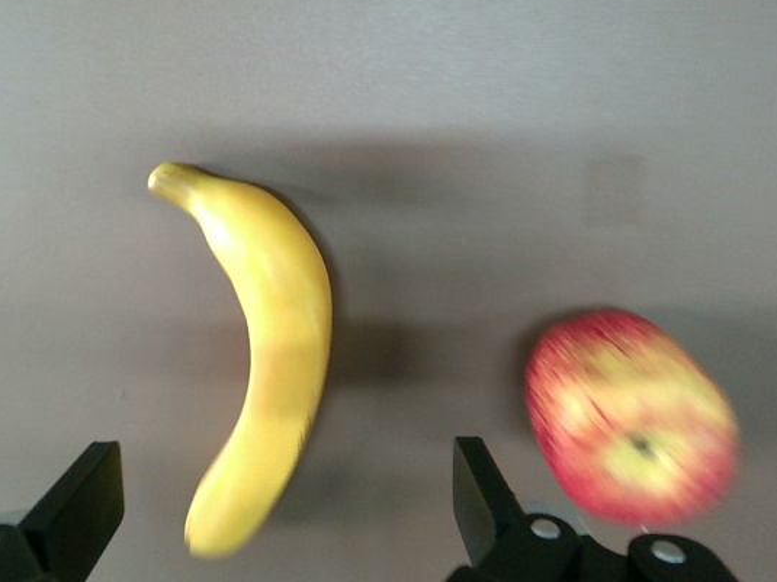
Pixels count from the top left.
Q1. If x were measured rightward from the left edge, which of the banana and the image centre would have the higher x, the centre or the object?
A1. The centre.

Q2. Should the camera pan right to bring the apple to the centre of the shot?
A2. Yes.

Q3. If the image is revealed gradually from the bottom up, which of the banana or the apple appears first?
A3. The apple.

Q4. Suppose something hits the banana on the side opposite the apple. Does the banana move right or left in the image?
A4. Right.

